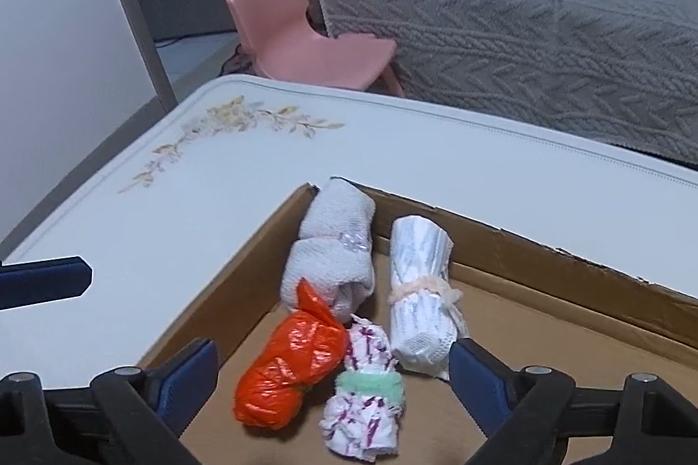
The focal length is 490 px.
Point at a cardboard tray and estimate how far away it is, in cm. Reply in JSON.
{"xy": [657, 307], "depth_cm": 22.2}
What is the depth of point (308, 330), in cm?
24.0
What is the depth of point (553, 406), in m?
0.079
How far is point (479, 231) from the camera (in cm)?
27.5
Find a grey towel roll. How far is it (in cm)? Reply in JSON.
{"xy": [334, 258], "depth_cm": 26.6}
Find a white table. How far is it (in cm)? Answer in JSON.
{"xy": [468, 144], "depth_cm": 40.1}
